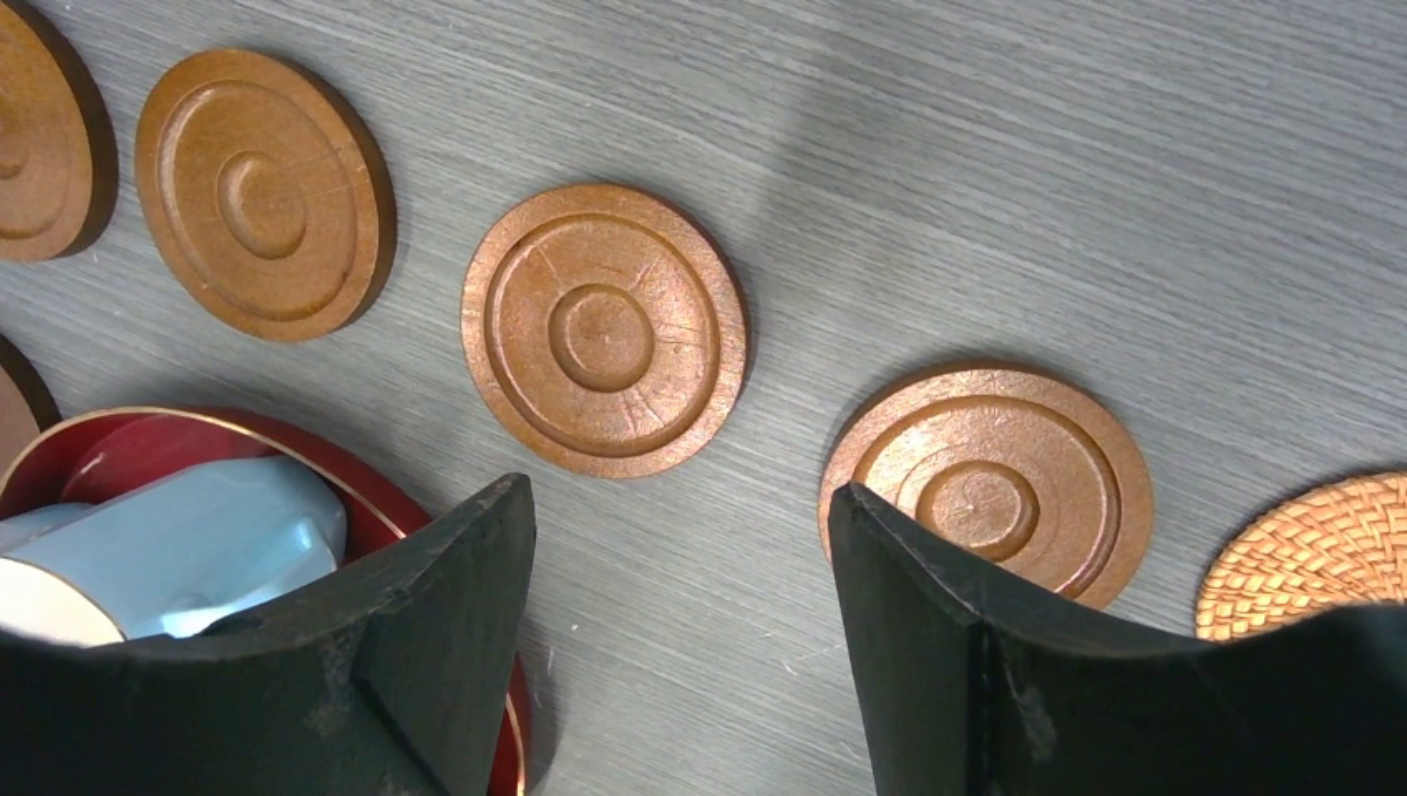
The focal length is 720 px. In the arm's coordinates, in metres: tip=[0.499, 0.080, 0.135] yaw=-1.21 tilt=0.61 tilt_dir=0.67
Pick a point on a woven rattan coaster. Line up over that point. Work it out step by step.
Woven rattan coaster: pixel (1316, 559)
Spot straight below the gripper: (751, 368)
Gap right in the picture ≈ 0.188 m
Gap up in the picture ≈ -0.054 m
Picture right, in the arm's axes = (cos(yaw), sin(yaw)) = (cos(-1.21), sin(-1.21)) = (0.353, -0.936)
Picture up, in the arm's axes = (-sin(yaw), cos(yaw)) = (0.936, 0.353)
Move = gap right × picture right + gap up × picture up = 0.188 × (0.353, -0.936) + (-0.054) × (0.936, 0.353) = (0.016, -0.195) m
Target = tip + move = (0.499, 0.080) + (0.016, -0.195) = (0.515, -0.115) m
Distance to move = √(0.016² + (-0.195)²) = 0.196 m
Lined up already (within 0.02 m)? 0.196 ≥ 0.02, so no
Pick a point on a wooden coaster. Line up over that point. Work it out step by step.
Wooden coaster: pixel (261, 169)
Spot straight below the gripper: (751, 368)
Gap right in the picture ≈ -0.191 m
Gap up in the picture ≈ 0.068 m
Picture right, in the arm's axes = (cos(yaw), sin(yaw)) = (cos(-1.21), sin(-1.21)) = (0.353, -0.936)
Picture up, in the arm's axes = (-sin(yaw), cos(yaw)) = (0.936, 0.353)
Move = gap right × picture right + gap up × picture up = -0.191 × (0.353, -0.936) + 0.068 × (0.936, 0.353) = (-0.004, 0.203) m
Target = tip + move = (0.499, 0.080) + (-0.004, 0.203) = (0.495, 0.283) m
Distance to move = √((-0.004)² + 0.203²) = 0.203 m
Lined up already (within 0.02 m)? 0.203 ≥ 0.02, so no
